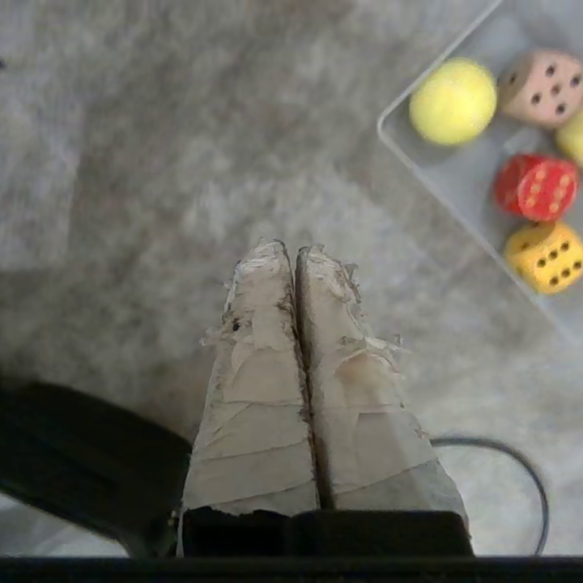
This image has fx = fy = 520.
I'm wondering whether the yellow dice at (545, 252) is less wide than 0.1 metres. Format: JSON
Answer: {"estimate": true}
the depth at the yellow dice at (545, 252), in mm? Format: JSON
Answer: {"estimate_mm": 429}
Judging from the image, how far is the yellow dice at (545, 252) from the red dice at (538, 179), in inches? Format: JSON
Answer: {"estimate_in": 2.4}
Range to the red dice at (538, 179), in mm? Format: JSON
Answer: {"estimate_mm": 412}
